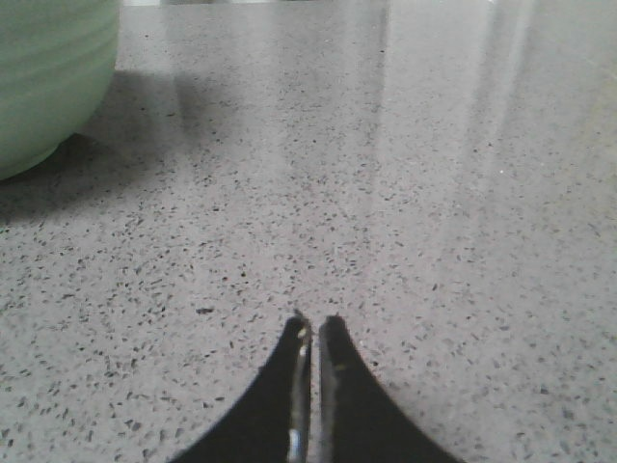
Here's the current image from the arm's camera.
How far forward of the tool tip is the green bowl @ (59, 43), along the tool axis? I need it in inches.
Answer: 4.6 in
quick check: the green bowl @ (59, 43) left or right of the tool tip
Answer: Left
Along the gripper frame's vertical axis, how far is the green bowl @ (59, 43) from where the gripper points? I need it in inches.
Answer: Up by 2.8 in
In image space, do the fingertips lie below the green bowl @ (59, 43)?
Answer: Yes
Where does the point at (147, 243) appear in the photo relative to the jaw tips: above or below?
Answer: Above
